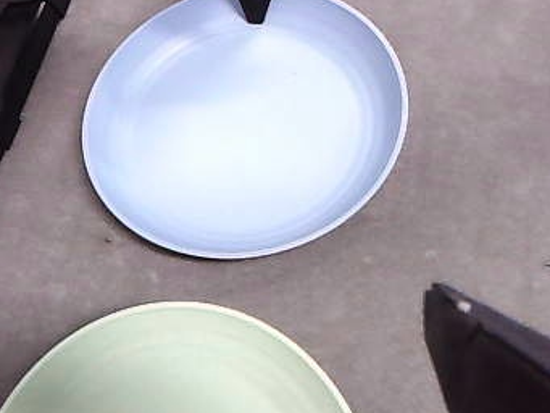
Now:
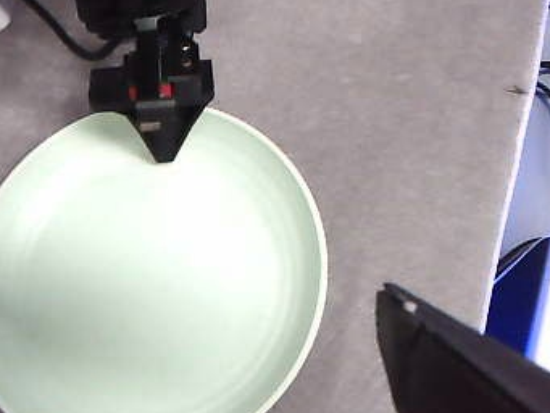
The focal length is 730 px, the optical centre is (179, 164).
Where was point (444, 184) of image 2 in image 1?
hidden
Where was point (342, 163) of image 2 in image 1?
[376, 356]
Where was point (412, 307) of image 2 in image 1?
on the gripper
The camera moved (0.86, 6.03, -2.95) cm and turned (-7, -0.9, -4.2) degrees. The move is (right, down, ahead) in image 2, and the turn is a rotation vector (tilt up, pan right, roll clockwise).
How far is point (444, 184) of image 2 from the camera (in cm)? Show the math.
Match in image 1: hidden, so can't triangulate
Depth ≈ 40.0 cm
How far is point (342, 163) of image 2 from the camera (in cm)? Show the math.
Match in image 1: (376, 356)
Lens distortion: small
Without the rotation = (376, 356) rotated by (7, 0.9, 4.2) degrees = (372, 278)
Parallax in y = 278 − 163 = 115 px
Pixels from centre = 278 − 164 = 114 px
Depth = (focal length × move down − pixels from centre × move ahead) / parallax = (730 × 6.03 − 114 × (-2.95)) / 115 = (4401.9 − (-336.3)) / 115 = 4738.2 / 115 = 41.2 cm
